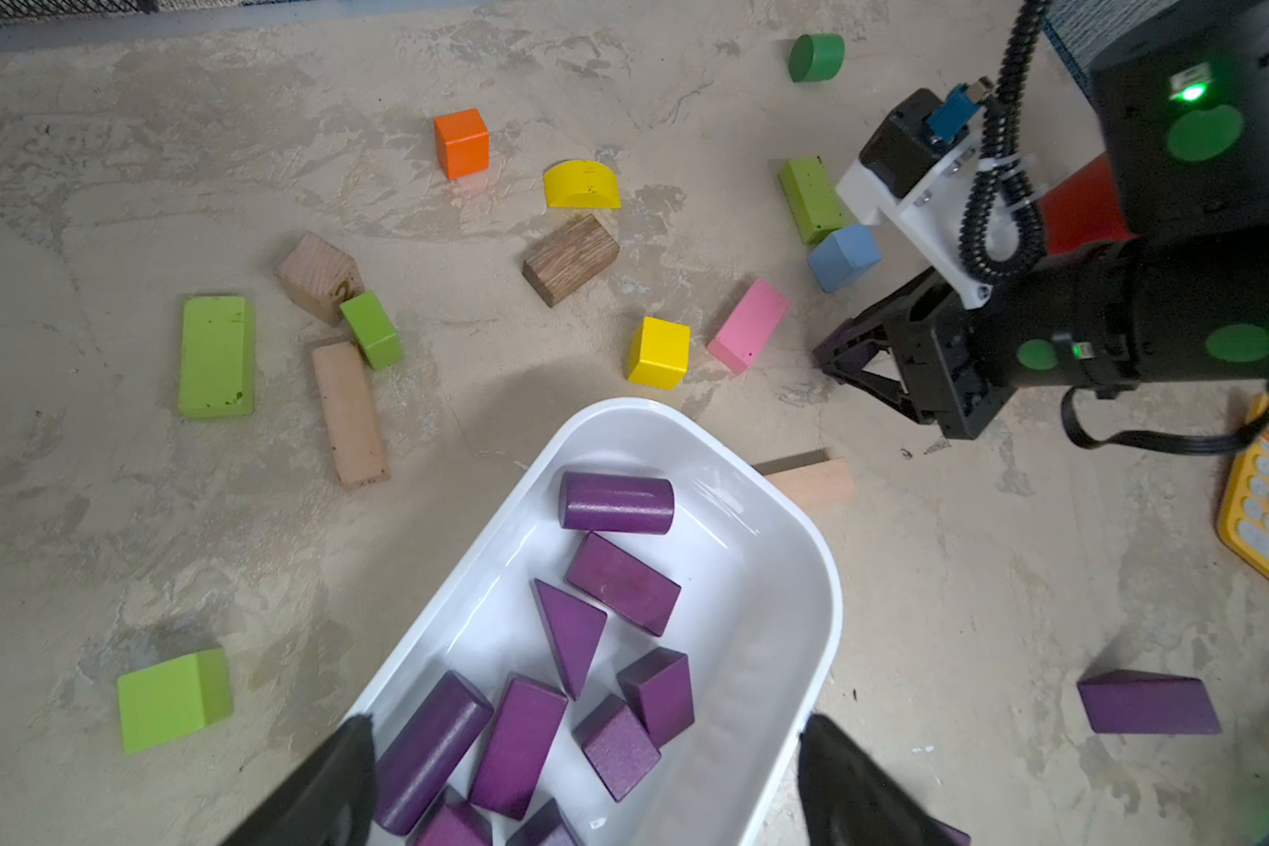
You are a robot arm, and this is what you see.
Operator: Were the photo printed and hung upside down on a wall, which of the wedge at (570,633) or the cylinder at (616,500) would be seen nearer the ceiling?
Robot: the wedge
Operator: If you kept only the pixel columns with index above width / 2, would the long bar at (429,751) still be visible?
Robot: no
